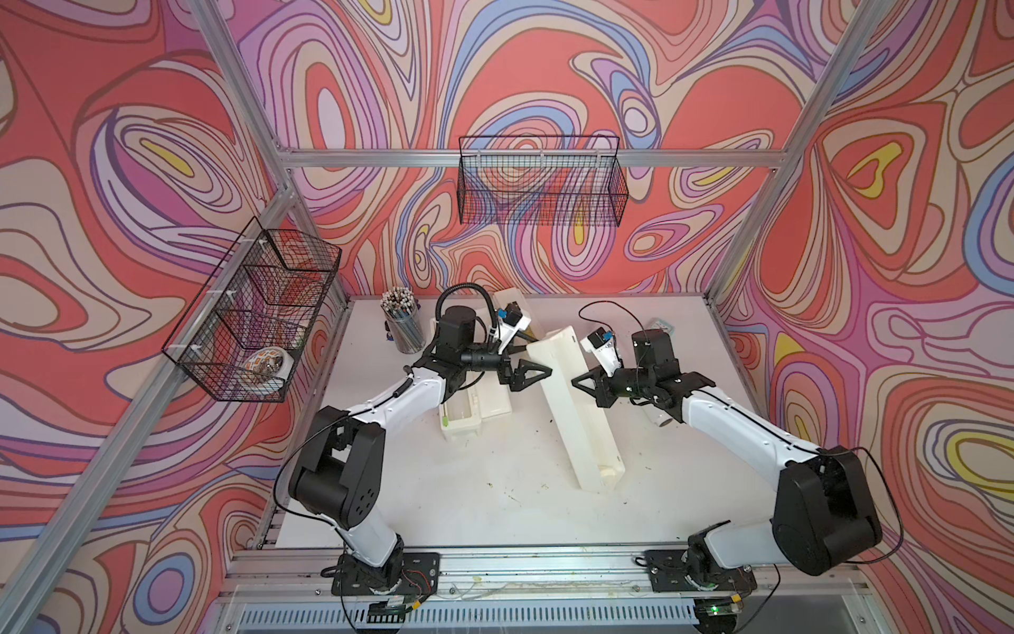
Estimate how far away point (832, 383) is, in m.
0.802
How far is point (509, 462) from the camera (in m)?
0.897
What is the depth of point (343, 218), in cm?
104.5
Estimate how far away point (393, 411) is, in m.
0.527
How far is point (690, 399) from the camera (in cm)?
59.6
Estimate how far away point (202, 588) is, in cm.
69.3
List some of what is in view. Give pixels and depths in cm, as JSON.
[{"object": "patterned bowl in basket", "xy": [275, 361], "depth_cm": 74.1}, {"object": "cup of pencils", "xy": [400, 306], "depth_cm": 95.4}]
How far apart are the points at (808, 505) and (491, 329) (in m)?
0.513
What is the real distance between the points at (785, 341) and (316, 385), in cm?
121.8
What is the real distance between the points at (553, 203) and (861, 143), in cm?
62.7
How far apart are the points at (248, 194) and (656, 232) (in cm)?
101.3
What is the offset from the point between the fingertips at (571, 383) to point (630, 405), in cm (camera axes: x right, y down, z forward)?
10.4, 3.2, -8.1
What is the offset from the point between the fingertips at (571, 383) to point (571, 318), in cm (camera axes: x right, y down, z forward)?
-1.3, -13.7, -9.3
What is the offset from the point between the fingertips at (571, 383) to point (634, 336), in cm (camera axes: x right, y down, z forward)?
9.6, -10.4, -12.9
